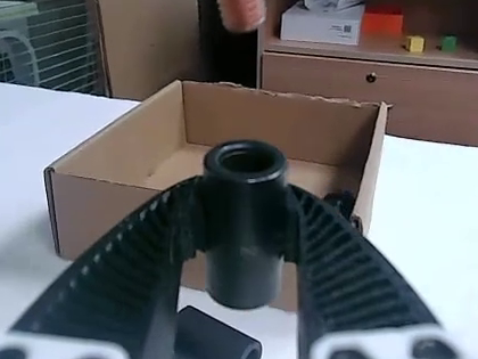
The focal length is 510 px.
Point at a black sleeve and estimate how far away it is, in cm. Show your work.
Location: (245, 249)
Edge pixels: (246, 140), (246, 309)
Size in the image = 309 - 140 = 169 px
Actual size ≈ 4.0 cm
Depth = focal length · actual size / size in the image = 510 · 4.0 / 169 = 12.1 cm
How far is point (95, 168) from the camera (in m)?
0.282
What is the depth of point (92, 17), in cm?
120.4
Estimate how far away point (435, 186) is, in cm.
35.1
